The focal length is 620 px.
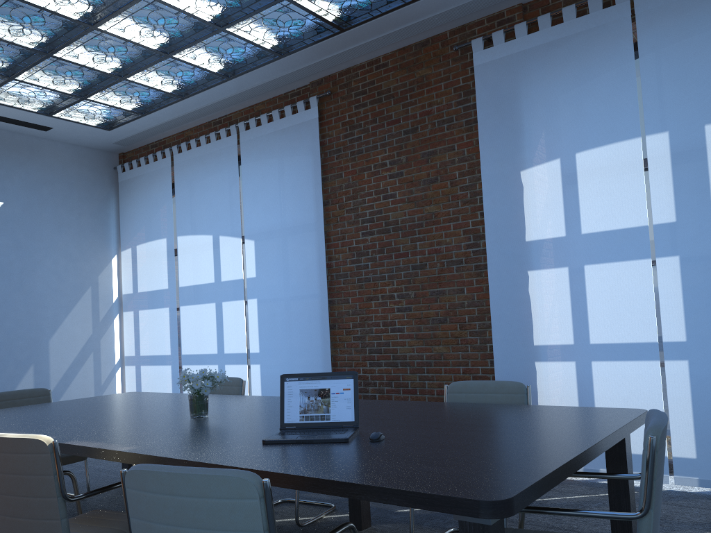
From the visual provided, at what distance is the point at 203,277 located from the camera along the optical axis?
25.1 feet

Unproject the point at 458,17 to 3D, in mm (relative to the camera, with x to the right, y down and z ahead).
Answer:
(915, -2426, 5458)

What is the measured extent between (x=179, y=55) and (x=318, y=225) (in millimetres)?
2137

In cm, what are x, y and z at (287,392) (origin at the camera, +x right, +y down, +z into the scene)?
(-33, 50, 301)

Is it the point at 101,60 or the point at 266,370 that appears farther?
the point at 266,370

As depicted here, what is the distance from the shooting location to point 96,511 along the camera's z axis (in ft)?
10.7

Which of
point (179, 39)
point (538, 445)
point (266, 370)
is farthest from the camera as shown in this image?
point (266, 370)

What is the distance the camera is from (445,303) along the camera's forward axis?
5.69m

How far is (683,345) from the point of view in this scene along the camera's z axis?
444 centimetres

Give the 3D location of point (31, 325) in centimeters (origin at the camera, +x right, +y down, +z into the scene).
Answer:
(-409, 44, 777)

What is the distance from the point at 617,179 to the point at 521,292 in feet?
3.79

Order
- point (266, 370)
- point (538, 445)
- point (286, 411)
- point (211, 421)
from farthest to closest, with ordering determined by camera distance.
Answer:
point (266, 370), point (211, 421), point (286, 411), point (538, 445)

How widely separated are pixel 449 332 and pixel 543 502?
1.80 m

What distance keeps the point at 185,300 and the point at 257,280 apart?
1.35 meters

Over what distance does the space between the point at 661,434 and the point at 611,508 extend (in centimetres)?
119

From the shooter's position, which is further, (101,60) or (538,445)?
(101,60)

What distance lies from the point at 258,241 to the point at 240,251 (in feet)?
1.04

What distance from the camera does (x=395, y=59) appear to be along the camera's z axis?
19.9ft

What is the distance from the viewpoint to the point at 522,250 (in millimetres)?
5173

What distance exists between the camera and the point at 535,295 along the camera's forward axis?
5.10 metres

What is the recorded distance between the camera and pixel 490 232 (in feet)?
17.5

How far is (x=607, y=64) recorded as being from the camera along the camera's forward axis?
478 centimetres
